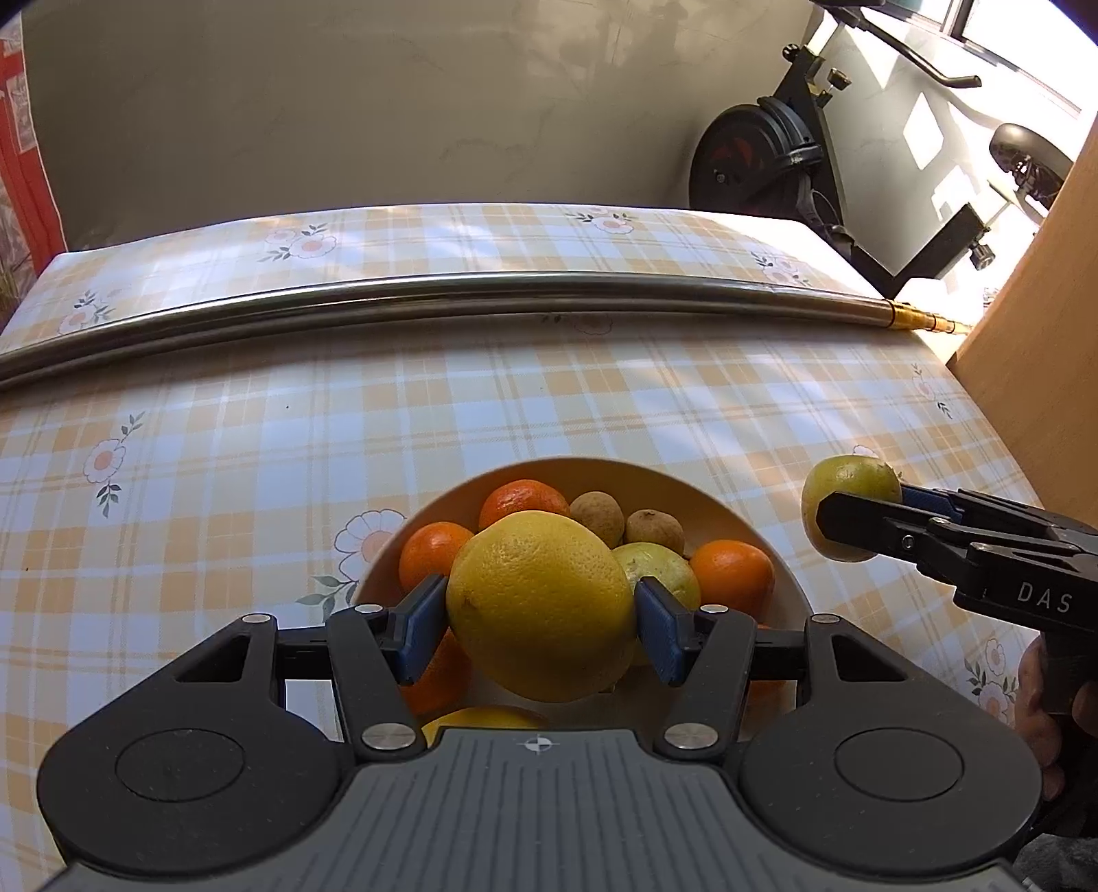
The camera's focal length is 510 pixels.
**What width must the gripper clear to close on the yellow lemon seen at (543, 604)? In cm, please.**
Best guess: 4.7 cm.

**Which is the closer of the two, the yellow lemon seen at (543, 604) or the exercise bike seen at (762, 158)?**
The yellow lemon, it seems.

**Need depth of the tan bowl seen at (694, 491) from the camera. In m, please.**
It's about 0.230 m away.

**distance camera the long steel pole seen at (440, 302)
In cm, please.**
Somewhere near 30.1 cm.

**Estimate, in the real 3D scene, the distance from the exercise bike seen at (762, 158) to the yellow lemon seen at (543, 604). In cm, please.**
I'd say 130.9 cm.

